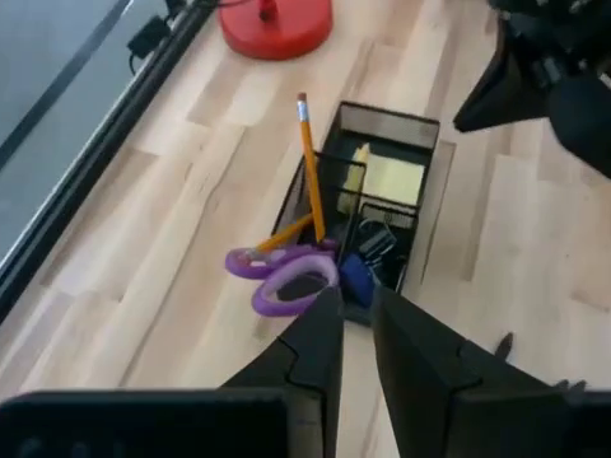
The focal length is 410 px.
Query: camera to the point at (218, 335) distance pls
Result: It's about 37 centimeters away.
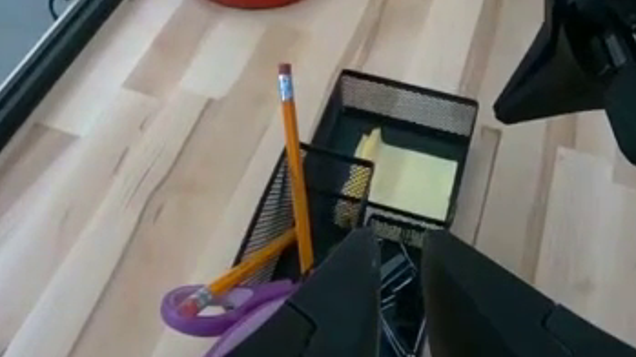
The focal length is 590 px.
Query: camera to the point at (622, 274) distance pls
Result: It's about 39 centimeters away.
